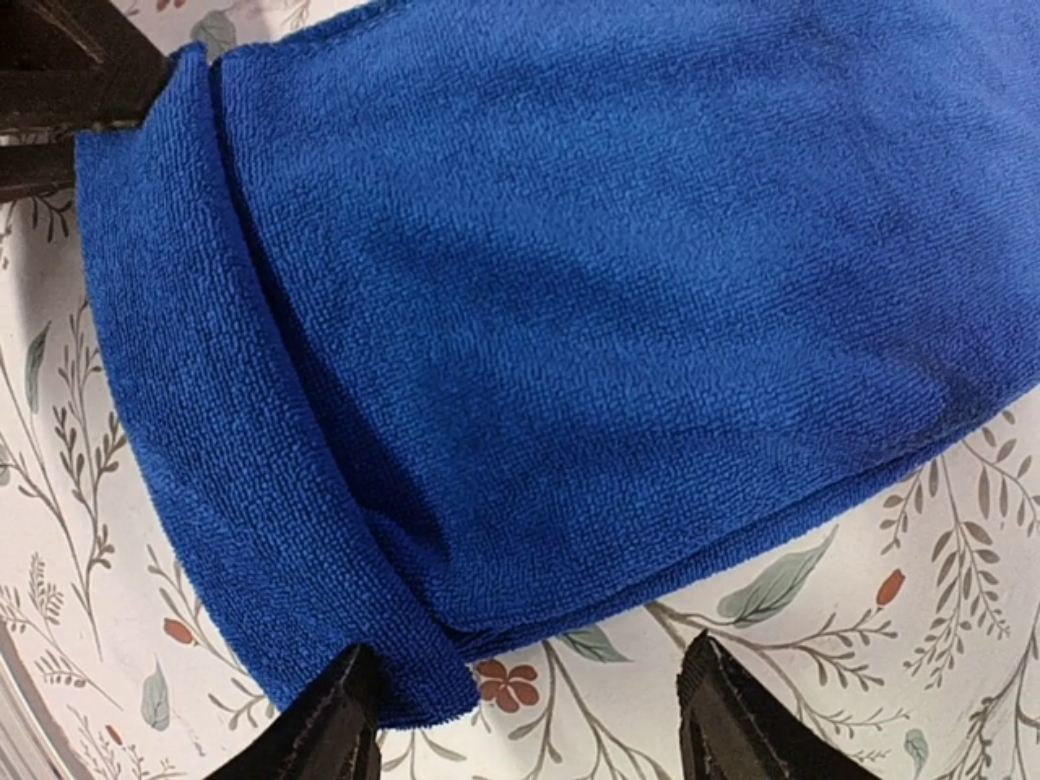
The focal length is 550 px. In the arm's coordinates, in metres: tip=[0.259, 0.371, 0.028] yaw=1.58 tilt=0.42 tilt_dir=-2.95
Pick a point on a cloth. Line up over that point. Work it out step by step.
Cloth: at (579, 264)
Where the gripper would land: (534, 640)
Gap right in the picture ~ 0.010 m
Gap up in the picture ~ 0.073 m
Picture right, in the arm's axes = (cos(yaw), sin(yaw)) = (cos(1.58), sin(1.58)) = (-0.009, 1.000)
Picture up, in the arm's axes = (-sin(yaw), cos(yaw)) = (-1.000, -0.009)
Move = gap right * picture right + gap up * picture up = 0.010 * (-0.009, 1.000) + 0.073 * (-1.000, -0.009) = (-0.073, 0.009) m
Target = tip + move = (0.259, 0.371) + (-0.073, 0.009) = (0.186, 0.380) m
Length of the move = sqrt((-0.073)**2 + 0.009**2) = 0.074 m
Lined up to begin with (within 0.02 m)? 0.074 >= 0.02, so no
